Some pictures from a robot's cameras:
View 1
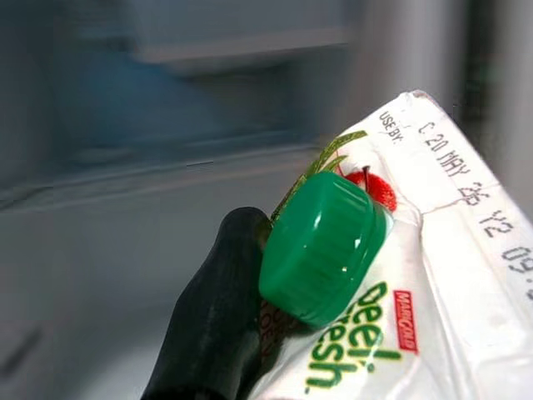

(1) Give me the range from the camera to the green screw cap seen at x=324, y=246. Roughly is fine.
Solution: approximately 6 centimeters
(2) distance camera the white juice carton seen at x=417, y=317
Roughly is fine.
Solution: approximately 6 centimeters
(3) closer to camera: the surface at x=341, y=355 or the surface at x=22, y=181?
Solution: the surface at x=341, y=355
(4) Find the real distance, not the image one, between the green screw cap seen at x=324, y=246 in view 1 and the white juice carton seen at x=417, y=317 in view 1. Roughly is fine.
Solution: approximately 2 centimeters
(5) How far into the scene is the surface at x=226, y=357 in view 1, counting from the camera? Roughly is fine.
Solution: approximately 6 centimeters
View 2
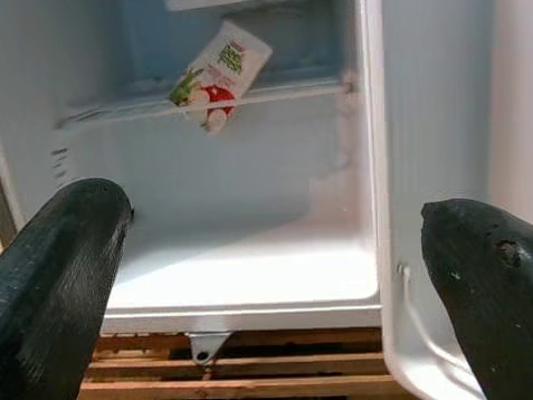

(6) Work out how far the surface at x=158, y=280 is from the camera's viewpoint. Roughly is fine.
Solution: approximately 52 centimeters
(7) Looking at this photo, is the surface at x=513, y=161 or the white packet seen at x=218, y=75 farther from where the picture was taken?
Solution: the white packet seen at x=218, y=75
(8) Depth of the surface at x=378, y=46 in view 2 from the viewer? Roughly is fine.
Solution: approximately 28 centimeters
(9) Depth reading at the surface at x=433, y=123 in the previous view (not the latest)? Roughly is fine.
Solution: approximately 8 centimeters
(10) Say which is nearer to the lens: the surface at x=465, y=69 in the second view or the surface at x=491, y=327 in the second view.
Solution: the surface at x=491, y=327 in the second view
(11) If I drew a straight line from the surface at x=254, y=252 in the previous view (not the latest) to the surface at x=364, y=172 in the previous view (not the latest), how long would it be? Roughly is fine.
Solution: approximately 3 centimeters
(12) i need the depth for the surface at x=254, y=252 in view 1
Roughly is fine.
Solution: approximately 7 centimeters
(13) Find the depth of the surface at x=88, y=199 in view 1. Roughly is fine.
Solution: approximately 32 centimeters
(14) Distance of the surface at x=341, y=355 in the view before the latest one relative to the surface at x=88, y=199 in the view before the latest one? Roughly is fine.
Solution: approximately 32 centimeters
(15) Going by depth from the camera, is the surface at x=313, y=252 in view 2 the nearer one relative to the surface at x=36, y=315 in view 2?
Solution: no
